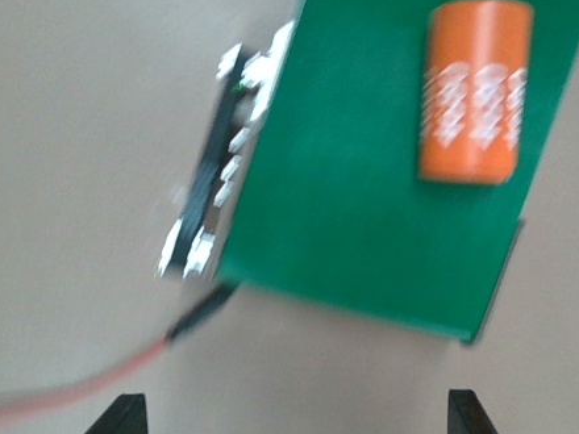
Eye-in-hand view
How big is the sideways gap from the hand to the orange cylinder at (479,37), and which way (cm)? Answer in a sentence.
The lateral shift required before the jaws line up with the orange cylinder at (479,37) is 7.9 centimetres right.

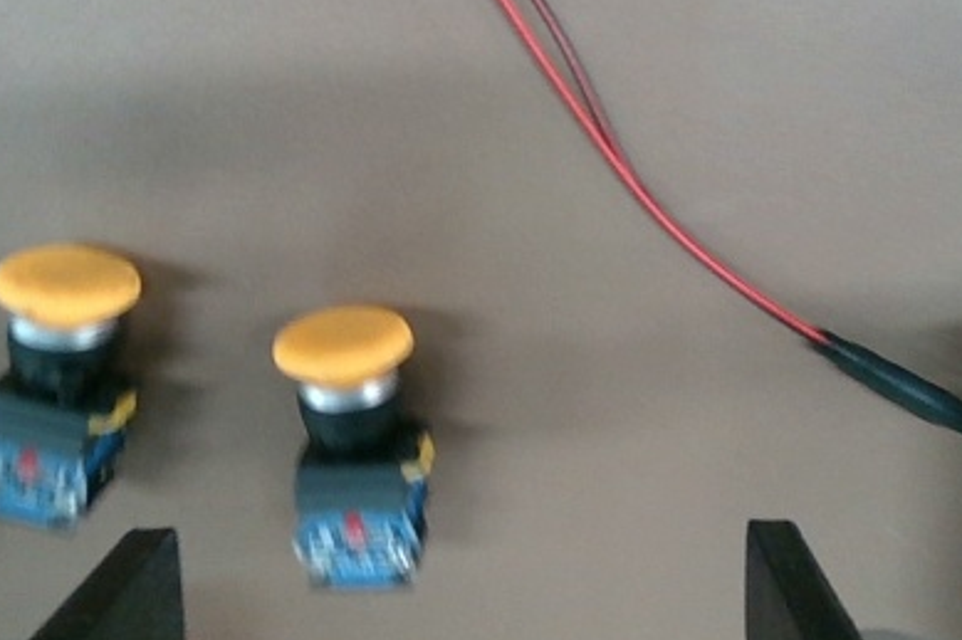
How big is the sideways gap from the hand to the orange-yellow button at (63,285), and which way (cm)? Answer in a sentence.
The lateral shift required before the jaws line up with the orange-yellow button at (63,285) is 12.1 centimetres left.

